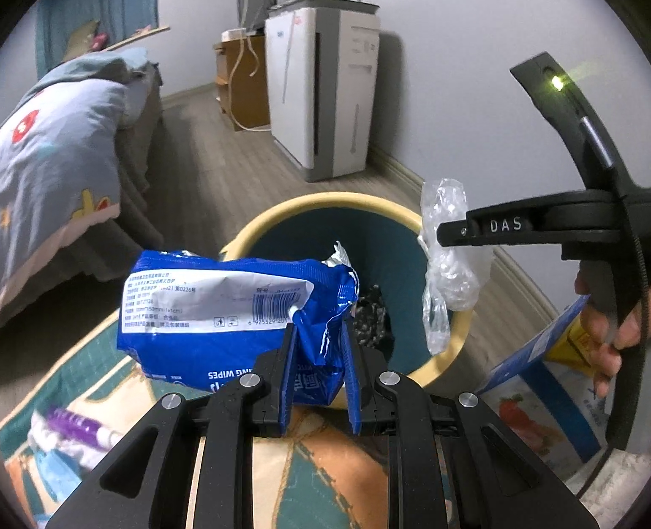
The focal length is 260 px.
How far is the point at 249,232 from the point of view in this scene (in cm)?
28.1

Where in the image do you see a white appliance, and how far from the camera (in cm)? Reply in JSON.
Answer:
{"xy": [320, 92], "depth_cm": 60.6}

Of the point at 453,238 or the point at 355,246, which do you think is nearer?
the point at 453,238

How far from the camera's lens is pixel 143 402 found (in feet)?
0.59

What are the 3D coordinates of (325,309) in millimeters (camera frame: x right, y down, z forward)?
(0, 22, 127)

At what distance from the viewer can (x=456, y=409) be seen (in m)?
0.06

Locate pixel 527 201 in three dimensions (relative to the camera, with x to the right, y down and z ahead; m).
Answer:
(0.083, -0.026, 0.081)

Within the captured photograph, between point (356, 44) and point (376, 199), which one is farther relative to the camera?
point (356, 44)

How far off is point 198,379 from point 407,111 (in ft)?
2.70

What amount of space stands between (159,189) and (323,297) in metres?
0.97

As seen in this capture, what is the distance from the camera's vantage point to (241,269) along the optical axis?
12.1 centimetres

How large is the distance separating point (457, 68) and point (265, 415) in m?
0.73

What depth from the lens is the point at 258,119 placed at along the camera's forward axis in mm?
1149

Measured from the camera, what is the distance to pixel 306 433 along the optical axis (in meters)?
0.18

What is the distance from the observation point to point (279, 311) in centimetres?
12.6

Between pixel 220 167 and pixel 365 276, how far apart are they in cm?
78.4

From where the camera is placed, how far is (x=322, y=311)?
0.412ft

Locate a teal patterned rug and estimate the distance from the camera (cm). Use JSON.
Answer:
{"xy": [320, 485], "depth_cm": 14.9}

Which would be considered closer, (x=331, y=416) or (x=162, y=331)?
(x=162, y=331)
